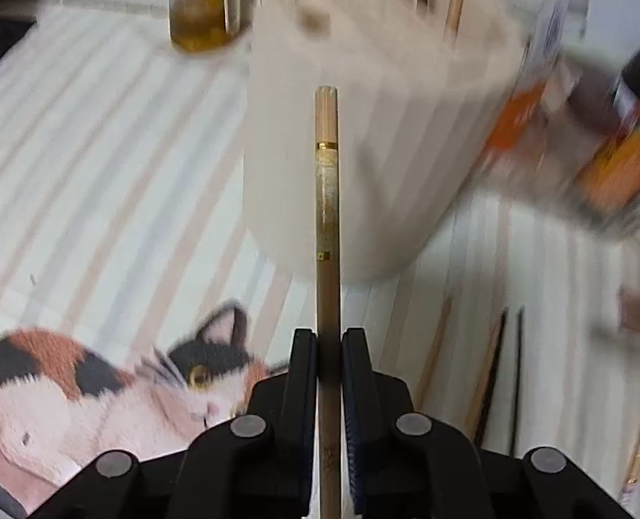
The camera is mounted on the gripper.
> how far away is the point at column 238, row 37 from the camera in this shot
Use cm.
45 centimeters
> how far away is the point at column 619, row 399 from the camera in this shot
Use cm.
32 centimeters
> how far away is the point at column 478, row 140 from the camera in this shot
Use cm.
21 centimeters
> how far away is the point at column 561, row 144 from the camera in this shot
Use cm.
34 centimeters
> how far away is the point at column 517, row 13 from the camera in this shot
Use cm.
32 centimeters
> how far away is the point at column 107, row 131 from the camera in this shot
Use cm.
38 centimeters
